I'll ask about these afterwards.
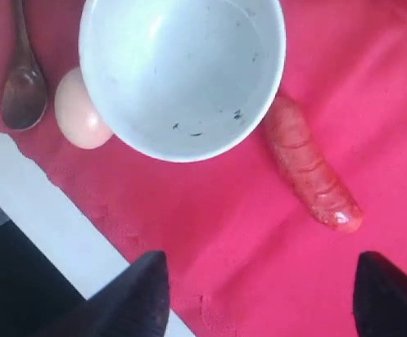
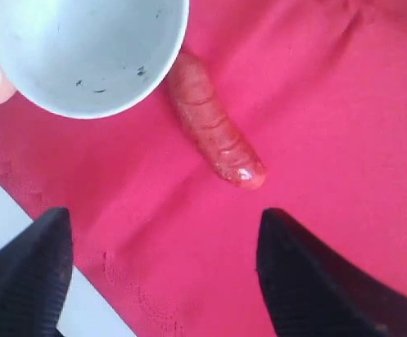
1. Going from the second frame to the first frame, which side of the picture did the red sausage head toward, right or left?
Right.
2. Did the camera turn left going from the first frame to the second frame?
No.
